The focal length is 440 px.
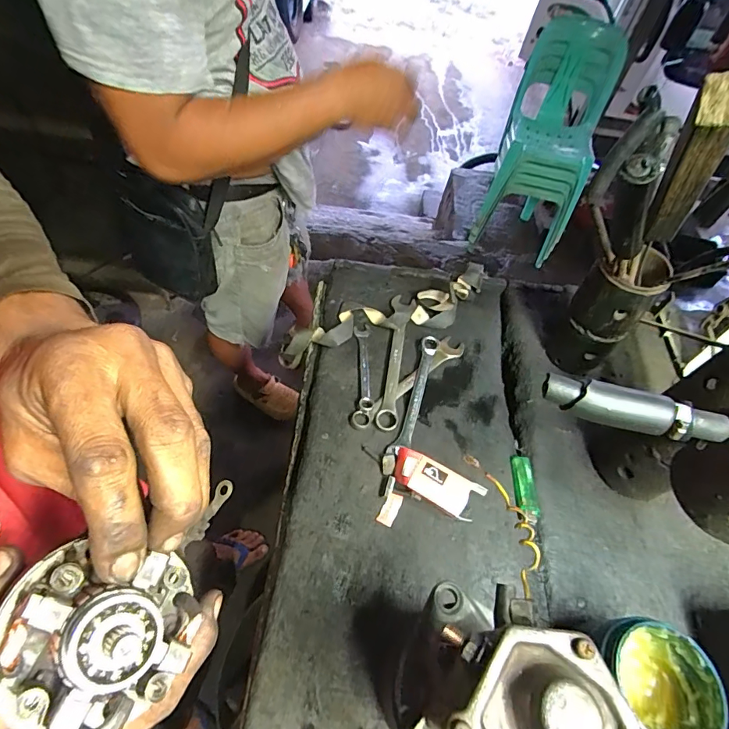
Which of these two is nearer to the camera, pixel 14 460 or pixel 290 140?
pixel 14 460

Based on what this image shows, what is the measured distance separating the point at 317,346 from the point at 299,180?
29.6cm

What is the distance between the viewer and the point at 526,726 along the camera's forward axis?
0.187m

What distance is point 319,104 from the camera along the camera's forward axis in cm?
49.9

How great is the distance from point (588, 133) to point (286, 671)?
2399 mm

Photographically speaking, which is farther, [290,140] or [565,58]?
[565,58]

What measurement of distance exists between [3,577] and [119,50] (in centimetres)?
45.9

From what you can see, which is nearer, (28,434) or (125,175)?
(28,434)

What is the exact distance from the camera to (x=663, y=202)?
0.283 metres

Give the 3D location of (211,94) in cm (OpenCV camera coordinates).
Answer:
(-16.7, -29.6, 48.0)

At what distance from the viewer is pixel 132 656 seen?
155 mm

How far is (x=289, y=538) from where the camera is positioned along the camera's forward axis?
0.478 m

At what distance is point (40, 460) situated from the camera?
18.5 centimetres

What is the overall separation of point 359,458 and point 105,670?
0.400 metres

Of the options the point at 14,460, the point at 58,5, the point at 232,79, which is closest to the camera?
the point at 14,460

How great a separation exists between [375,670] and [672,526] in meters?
0.378

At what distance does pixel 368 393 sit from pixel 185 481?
0.415 metres

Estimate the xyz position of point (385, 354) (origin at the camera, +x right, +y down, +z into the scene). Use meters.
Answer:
(0.030, -0.014, 0.639)

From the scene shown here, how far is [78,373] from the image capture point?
16.9 cm

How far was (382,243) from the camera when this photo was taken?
8.067ft

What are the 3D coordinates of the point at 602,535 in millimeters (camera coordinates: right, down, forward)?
(274, 196, 506)

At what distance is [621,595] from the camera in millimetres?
473

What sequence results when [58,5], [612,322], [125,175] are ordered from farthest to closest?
[125,175] > [612,322] > [58,5]
